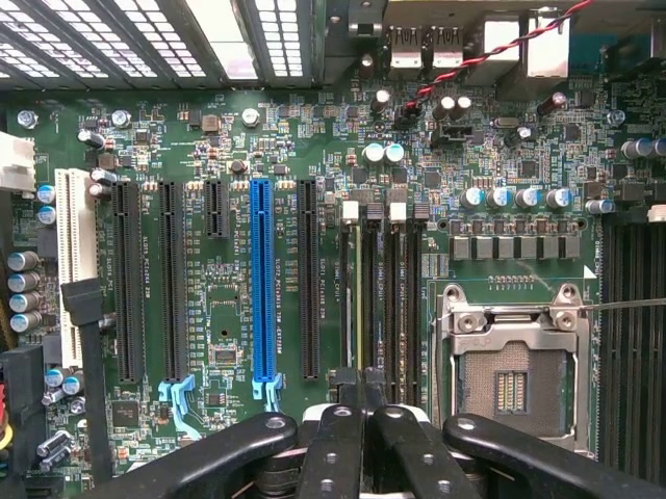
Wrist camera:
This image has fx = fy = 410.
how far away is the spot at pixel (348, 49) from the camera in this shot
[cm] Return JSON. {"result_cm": 17.8}
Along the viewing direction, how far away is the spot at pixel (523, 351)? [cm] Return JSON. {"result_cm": 19.3}
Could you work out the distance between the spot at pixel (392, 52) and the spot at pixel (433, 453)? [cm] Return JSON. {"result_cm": 15.4}
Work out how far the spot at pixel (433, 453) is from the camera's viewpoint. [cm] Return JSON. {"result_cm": 8.5}
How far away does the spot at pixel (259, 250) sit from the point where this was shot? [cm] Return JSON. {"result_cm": 18.3}
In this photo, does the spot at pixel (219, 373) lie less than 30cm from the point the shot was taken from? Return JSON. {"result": true}
